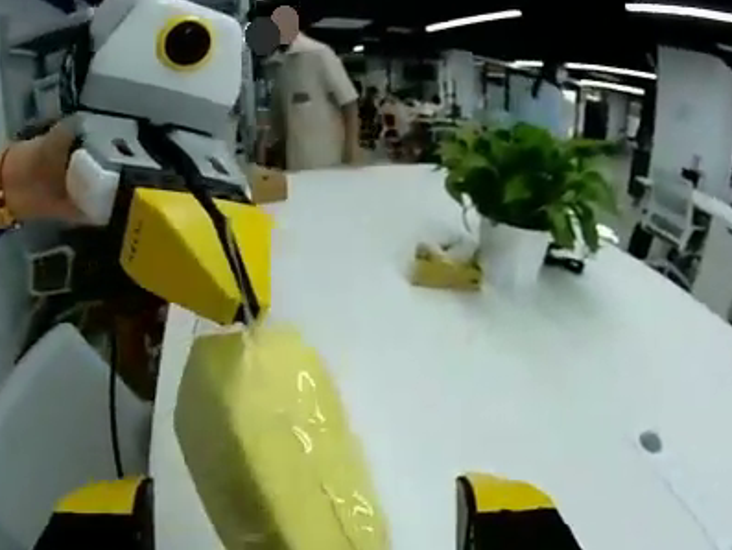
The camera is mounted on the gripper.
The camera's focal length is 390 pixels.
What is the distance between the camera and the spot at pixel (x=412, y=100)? approximately 5378 mm
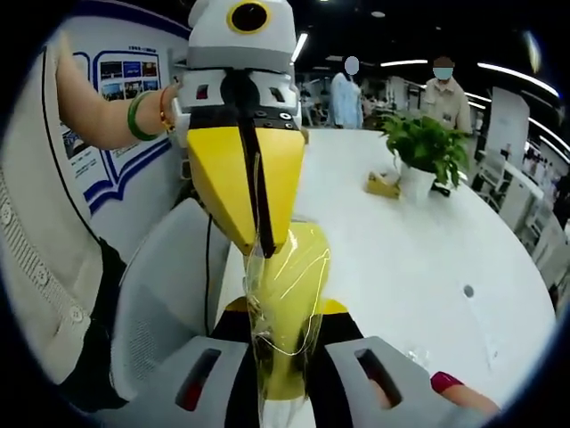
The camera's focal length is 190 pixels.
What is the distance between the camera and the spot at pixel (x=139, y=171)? approximately 1345 mm
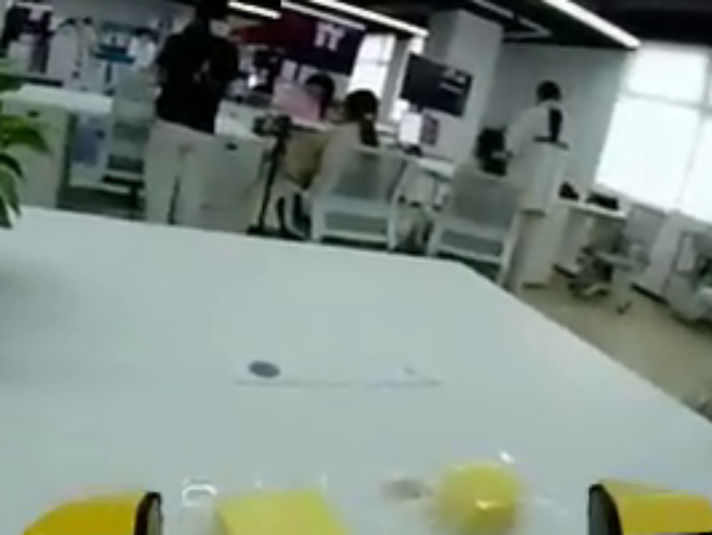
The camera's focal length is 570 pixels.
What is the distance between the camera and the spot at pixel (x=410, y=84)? approximately 3854 mm
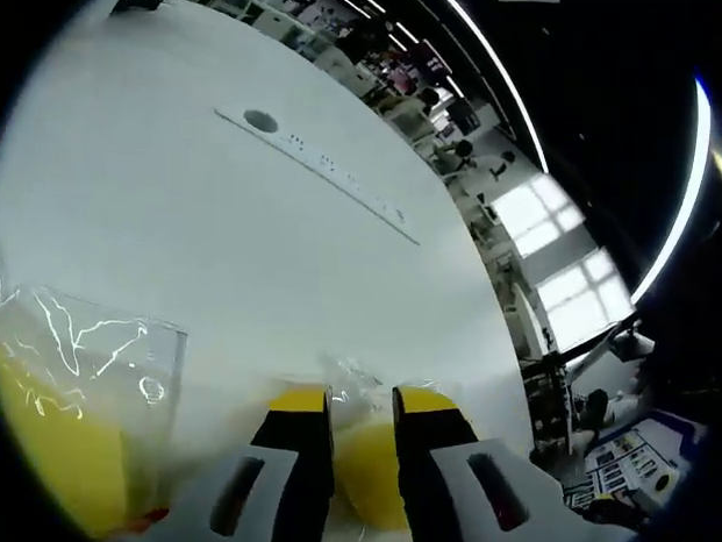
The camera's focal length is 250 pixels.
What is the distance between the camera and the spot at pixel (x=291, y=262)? approximately 157 mm
